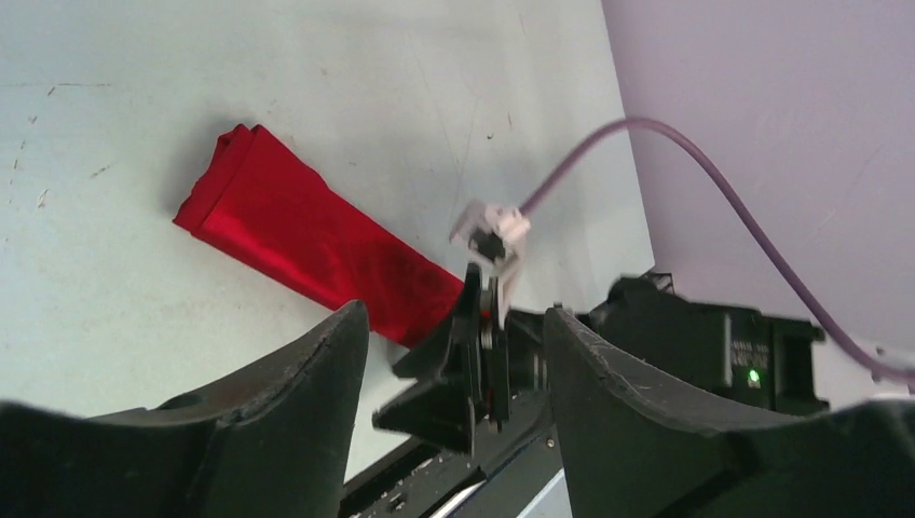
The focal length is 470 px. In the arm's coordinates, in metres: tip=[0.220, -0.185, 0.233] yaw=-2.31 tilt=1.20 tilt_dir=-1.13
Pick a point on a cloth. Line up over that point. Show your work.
Cloth: at (261, 209)
Spot straight below the gripper: (223, 326)
Offset right in the image: about 0.010 m
Offset up in the image: about 0.077 m
Image right, in the arm's axes = (cos(yaw), sin(yaw)) = (cos(-2.31), sin(-2.31)) = (-0.674, -0.739)
Image up, in the arm's axes = (-sin(yaw), cos(yaw)) = (0.739, -0.674)
Move = offset right * image right + offset up * image up = 0.010 * (-0.674, -0.739) + 0.077 * (0.739, -0.674) = (0.050, -0.059) m
New position = tip + move = (0.220, -0.185) + (0.050, -0.059) = (0.270, -0.244) m
Length of the move = sqrt(0.050^2 + (-0.059)^2) = 0.077 m
Lined up already (within 0.02 m)? 0.077 >= 0.02, so no
